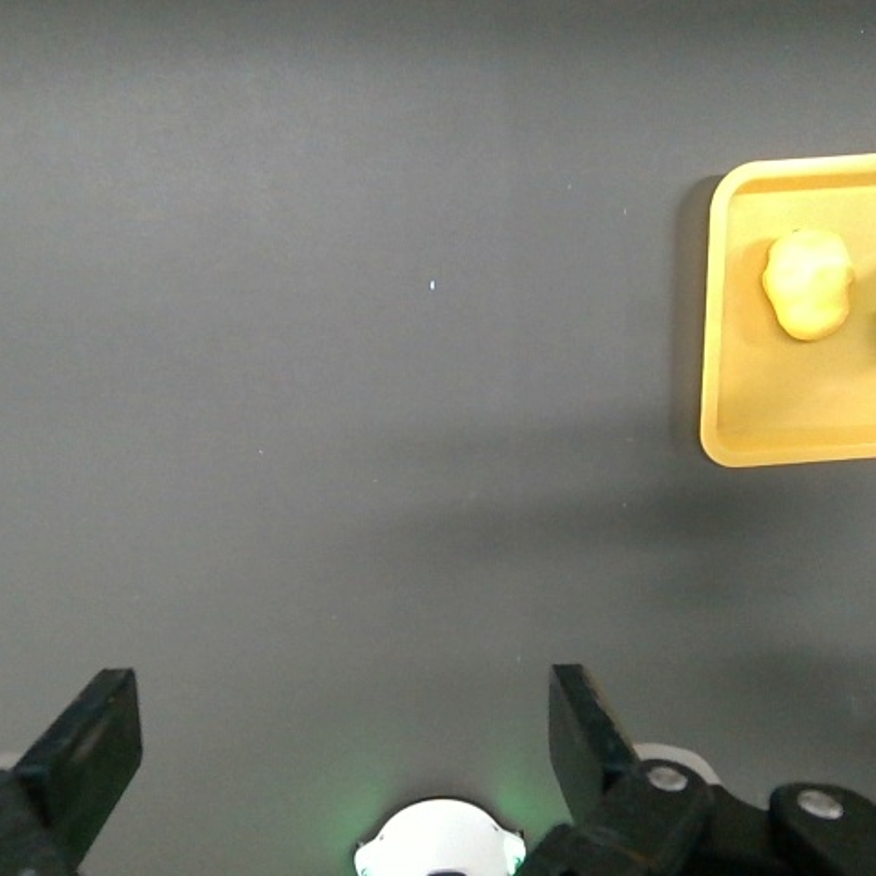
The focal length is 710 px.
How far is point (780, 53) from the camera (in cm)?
58.5
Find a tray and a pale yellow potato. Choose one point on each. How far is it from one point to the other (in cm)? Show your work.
Tray: at (869, 391), depth ≈ 65.5 cm
Pale yellow potato: at (809, 274), depth ≈ 58.1 cm
Gap in the image plane ≈ 13.6 cm
Depth gap = 65.5 - 58.1 = 7.4 cm
Distance = √(gap in the image plane² + depth gap²) = √(13.6² + 7.4²) = 15.5 cm
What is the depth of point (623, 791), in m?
0.10
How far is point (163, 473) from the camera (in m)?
0.67
